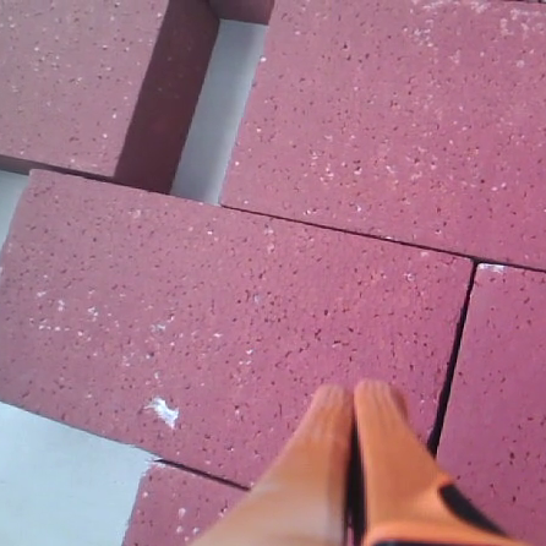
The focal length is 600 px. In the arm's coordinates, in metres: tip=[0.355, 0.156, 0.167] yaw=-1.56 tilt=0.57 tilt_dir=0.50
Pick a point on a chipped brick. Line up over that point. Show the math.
Chipped brick: at (214, 318)
Going straight down, the gripper lands at: (445, 390)
Offset right in the image: about -0.109 m
Offset up in the image: about 0.030 m
Image right, in the arm's axes = (cos(yaw), sin(yaw)) = (cos(-1.56), sin(-1.56)) = (0.011, -1.000)
Image up, in the arm's axes = (-sin(yaw), cos(yaw)) = (1.000, 0.011)
Move = offset right * image right + offset up * image up = -0.109 * (0.011, -1.000) + 0.030 * (1.000, 0.011) = (0.029, 0.109) m
Target = tip + move = (0.355, 0.156) + (0.029, 0.109) = (0.384, 0.265) m
Length of the move = sqrt(0.029^2 + 0.109^2) = 0.113 m
Lined up before moving (within 0.02 m)? 0.113 >= 0.02, so no
